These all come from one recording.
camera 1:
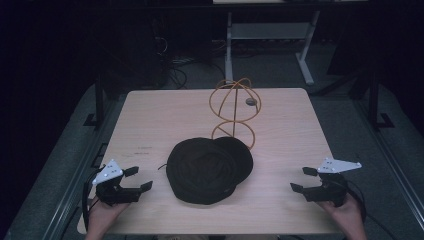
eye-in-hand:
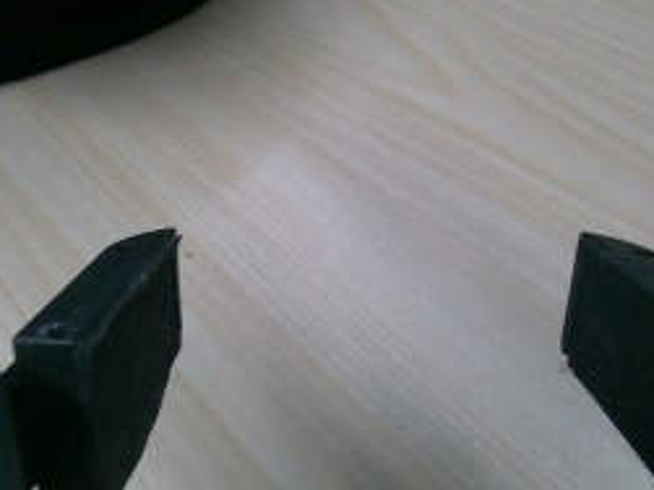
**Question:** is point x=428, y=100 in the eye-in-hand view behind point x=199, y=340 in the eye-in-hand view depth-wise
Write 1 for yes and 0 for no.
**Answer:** 1

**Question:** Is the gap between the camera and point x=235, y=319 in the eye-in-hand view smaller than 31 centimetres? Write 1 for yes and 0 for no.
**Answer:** 1

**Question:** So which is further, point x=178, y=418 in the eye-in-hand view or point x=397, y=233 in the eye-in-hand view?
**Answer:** Probably point x=397, y=233 in the eye-in-hand view.

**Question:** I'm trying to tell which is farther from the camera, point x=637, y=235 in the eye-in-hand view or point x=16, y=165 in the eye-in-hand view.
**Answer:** It would be point x=16, y=165 in the eye-in-hand view.

